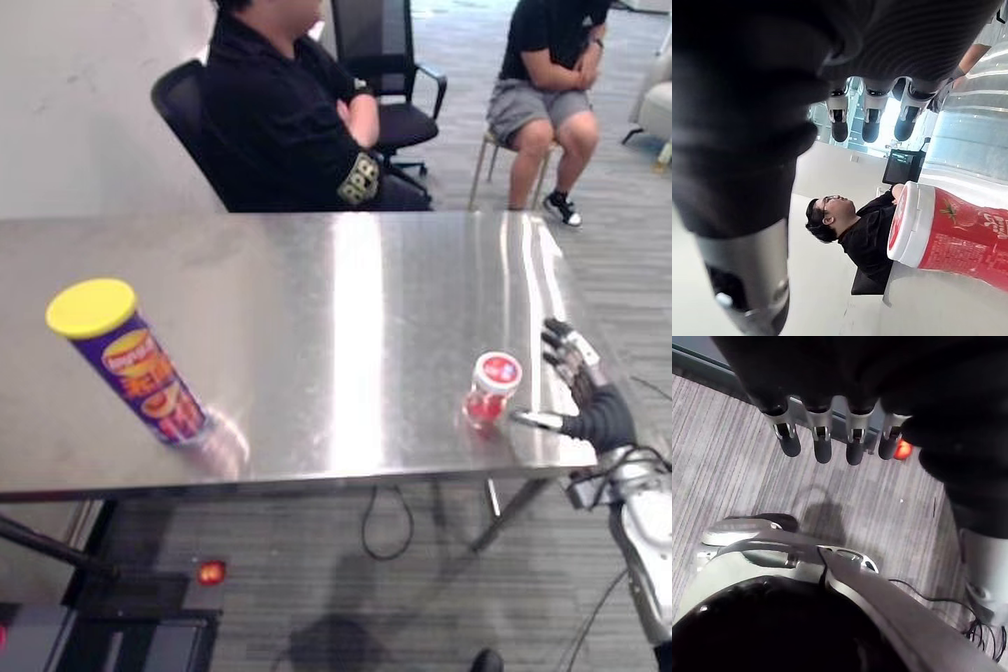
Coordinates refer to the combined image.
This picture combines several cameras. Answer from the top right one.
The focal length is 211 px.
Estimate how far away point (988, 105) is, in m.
0.29
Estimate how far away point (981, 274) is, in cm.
14.0
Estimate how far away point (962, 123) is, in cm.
36.6
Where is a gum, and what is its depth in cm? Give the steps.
Pixel: (971, 234)
Endpoints: (964, 275), (983, 207)
Size in the image = √((983 - 964)² + (275 - 207)²) = 71 px
True size ≈ 4.9 cm
Distance = focal length · true size / size in the image = 211 · 4.9 / 71 = 14.6 cm
